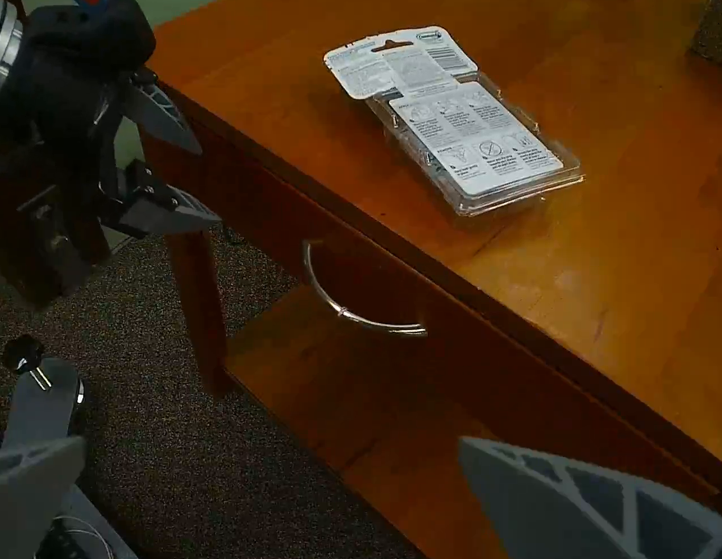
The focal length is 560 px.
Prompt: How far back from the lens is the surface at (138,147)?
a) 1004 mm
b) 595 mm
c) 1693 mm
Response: a) 1004 mm

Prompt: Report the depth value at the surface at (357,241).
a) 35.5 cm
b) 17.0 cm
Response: a) 35.5 cm

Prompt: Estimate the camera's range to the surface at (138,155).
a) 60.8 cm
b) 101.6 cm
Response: b) 101.6 cm

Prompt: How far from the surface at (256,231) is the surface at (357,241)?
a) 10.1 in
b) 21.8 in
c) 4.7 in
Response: c) 4.7 in

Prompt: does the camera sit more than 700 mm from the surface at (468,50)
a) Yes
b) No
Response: b) No

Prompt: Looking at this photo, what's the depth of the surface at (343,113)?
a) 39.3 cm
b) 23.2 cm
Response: a) 39.3 cm

